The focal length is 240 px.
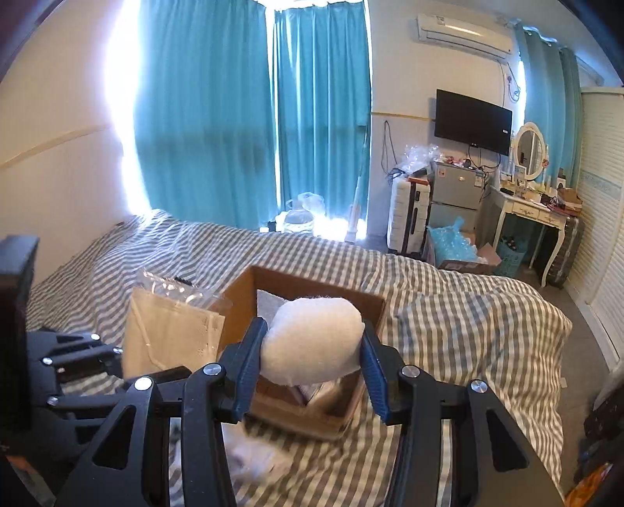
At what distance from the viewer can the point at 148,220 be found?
2.569ft

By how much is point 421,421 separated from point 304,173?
2350 mm

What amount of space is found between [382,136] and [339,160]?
465mm

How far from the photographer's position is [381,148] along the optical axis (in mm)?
1843

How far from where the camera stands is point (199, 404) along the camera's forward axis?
0.055m

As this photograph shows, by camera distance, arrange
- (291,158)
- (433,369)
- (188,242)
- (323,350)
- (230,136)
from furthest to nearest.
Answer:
1. (291,158)
2. (230,136)
3. (188,242)
4. (433,369)
5. (323,350)

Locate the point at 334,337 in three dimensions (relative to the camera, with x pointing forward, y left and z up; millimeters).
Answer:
(100, -10, -33)

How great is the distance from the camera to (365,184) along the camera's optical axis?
211.4cm

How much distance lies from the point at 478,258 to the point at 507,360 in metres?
1.246

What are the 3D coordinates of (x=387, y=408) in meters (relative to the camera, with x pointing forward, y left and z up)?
(0.062, -0.024, -0.046)

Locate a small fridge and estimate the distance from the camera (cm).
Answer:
[455, 195], 148.8 cm

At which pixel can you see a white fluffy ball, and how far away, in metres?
[312, 339], 0.100 metres

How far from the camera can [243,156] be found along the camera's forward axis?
5.629ft

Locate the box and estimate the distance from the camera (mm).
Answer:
[280,280], 362 mm

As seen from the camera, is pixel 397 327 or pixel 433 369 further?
pixel 397 327

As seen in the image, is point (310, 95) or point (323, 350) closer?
point (323, 350)

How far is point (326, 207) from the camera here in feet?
7.513

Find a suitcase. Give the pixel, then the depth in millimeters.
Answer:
(407, 214), 1666 millimeters

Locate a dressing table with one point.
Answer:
(535, 211)

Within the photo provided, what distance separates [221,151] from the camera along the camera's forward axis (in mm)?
1471

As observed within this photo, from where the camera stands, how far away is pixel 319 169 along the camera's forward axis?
2.155 metres

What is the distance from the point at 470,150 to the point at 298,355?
217.2 cm
